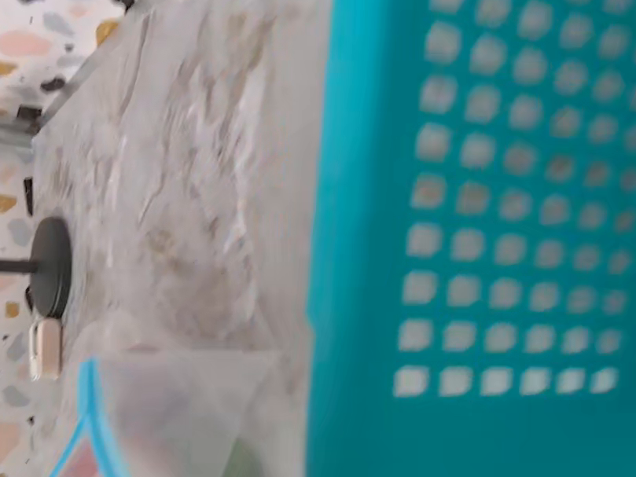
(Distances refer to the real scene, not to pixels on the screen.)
A straight line from the spot at [511, 66] to the spot at [176, 3] would be 33.1 centimeters long.
Seen from the camera, the spot at [472, 9] lies at a depth of 13.8 centimeters.
The distance from the camera to the spot at [227, 343] is 32.7 centimeters.
The vector from the spot at [354, 439] to the spot at [250, 141] has a length of 23.4 centimeters.
